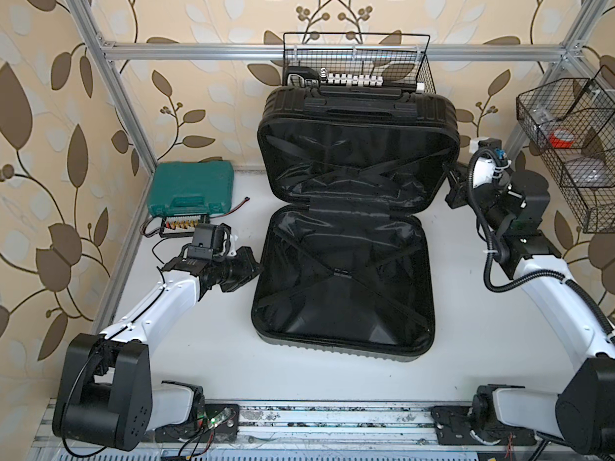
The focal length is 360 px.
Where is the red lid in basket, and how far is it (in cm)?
(563, 139), 82.7 cm
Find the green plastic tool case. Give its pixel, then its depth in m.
(177, 188), 1.133 m
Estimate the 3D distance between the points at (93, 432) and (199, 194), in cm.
74.9
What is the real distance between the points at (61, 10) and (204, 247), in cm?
65.7
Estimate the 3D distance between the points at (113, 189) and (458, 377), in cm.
103.1
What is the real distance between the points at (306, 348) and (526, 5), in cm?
96.3
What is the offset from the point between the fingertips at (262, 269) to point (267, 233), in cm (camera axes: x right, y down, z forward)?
0.5, -8.3, 6.8
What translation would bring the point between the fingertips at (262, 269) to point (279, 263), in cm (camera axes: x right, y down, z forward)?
3.4, 0.2, 11.6
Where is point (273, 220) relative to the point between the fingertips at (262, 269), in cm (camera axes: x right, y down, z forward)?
1.7, -11.6, 11.0
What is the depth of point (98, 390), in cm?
44.2
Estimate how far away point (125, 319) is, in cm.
49.2
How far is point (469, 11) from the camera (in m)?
0.877
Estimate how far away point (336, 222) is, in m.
1.021
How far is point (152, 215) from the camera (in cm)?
109.8
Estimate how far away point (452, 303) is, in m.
0.944
